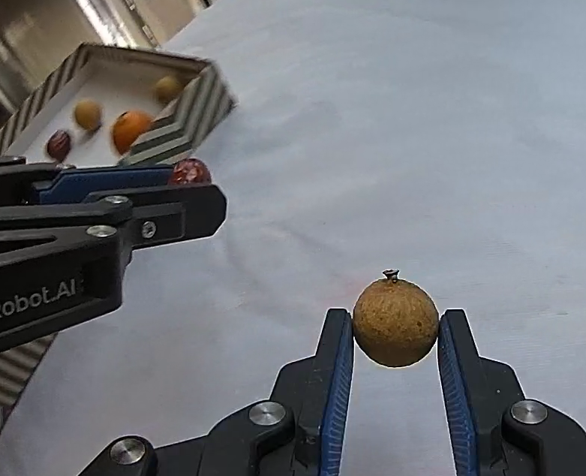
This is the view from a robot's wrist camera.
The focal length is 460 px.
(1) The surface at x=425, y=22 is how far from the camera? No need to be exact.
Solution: 271 millimetres
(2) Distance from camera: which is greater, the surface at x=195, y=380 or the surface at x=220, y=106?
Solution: The surface at x=220, y=106
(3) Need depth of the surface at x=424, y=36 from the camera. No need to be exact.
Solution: 264 millimetres
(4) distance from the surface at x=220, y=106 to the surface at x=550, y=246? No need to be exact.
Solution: 212 millimetres
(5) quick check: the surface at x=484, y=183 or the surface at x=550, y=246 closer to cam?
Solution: The surface at x=550, y=246
